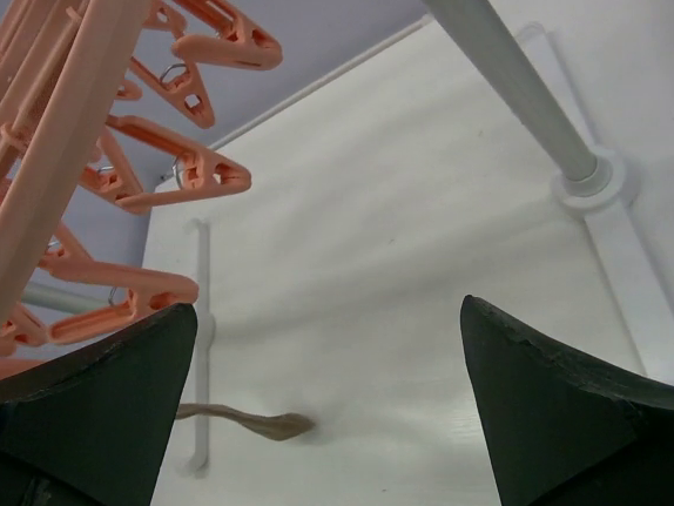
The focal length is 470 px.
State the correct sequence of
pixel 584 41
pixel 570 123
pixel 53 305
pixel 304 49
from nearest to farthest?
pixel 570 123, pixel 584 41, pixel 53 305, pixel 304 49

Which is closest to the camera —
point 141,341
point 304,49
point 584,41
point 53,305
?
point 141,341

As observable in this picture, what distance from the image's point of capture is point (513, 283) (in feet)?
1.309

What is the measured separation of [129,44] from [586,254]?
35.1cm

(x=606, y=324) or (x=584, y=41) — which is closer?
(x=606, y=324)

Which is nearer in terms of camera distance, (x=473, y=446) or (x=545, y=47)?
(x=473, y=446)

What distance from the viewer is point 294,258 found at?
0.594m

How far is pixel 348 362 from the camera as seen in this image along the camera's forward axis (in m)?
0.485

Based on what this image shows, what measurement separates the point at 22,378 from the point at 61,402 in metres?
0.015

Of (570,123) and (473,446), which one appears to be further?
(473,446)

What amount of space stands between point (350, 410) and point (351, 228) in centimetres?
20.4

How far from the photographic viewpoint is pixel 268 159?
70.6cm

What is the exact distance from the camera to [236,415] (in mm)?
539

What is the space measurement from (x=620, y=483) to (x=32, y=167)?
17.9 cm

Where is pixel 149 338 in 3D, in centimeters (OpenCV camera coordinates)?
(-4.7, 2.1, 11.6)

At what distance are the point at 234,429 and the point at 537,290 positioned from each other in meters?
0.385

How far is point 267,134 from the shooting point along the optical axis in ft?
2.397

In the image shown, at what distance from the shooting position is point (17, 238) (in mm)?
158

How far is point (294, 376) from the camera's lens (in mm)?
527

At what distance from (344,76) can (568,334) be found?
18.15 inches

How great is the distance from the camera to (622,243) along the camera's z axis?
1.108 feet

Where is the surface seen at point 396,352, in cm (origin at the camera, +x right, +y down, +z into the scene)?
(5.8, 9.7, 45.2)

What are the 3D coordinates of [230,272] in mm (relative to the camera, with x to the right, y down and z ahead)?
(-152, 29, 669)
